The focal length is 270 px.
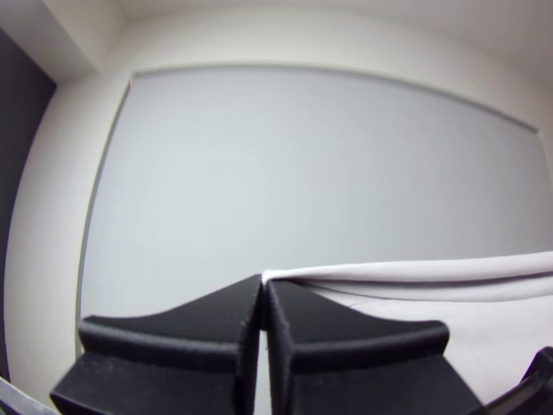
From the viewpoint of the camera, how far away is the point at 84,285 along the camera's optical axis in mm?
688

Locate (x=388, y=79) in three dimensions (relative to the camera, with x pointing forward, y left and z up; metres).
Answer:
(0.839, -0.417, 0.472)

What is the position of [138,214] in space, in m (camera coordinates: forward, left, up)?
(0.743, 0.424, -0.019)

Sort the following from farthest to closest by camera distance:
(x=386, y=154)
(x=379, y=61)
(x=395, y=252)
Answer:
(x=379, y=61), (x=386, y=154), (x=395, y=252)

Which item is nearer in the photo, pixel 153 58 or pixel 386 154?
pixel 386 154

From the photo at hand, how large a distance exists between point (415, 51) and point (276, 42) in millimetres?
604

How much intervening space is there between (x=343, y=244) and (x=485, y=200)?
556 millimetres

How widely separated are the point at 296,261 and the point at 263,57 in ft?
2.415

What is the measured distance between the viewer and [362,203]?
71.9 centimetres

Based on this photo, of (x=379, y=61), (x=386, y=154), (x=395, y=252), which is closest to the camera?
(x=395, y=252)

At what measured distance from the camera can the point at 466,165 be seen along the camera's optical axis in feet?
2.423

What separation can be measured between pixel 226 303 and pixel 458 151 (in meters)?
0.971

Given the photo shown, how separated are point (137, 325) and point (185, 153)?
0.814 metres

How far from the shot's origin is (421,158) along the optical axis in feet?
2.462

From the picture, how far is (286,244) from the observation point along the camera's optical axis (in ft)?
2.290

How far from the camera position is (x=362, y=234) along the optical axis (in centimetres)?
69.5

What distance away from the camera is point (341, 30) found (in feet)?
3.014

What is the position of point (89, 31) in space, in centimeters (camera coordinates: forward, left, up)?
(79.0, 85.2, 83.1)

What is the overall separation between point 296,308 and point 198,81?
0.984 metres

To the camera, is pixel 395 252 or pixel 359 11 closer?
pixel 395 252

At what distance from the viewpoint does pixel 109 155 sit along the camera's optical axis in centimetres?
80.9

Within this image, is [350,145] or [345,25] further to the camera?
[345,25]

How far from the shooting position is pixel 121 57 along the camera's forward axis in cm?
96.1
